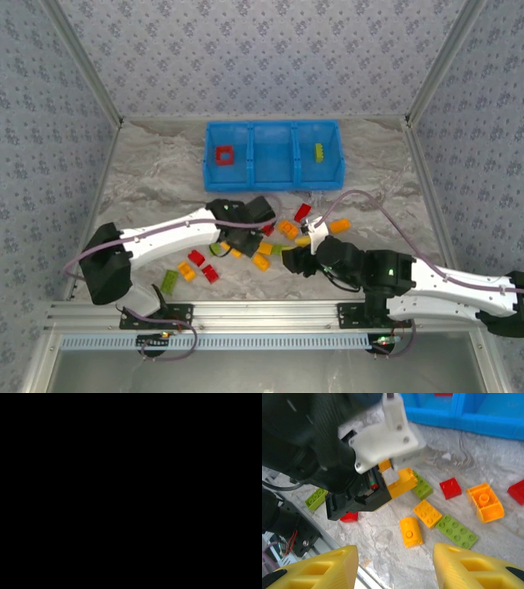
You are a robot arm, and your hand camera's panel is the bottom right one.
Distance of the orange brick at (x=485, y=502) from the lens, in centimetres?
24.3 cm or so.
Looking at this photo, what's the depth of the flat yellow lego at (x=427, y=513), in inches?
Roughly 11.5 in from the viewpoint.
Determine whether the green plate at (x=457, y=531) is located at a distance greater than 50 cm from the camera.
No.
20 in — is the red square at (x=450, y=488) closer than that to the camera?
Yes.
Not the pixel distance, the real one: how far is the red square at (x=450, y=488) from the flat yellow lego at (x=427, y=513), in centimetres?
The distance is about 6.3 cm.
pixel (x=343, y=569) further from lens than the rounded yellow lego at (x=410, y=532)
No.
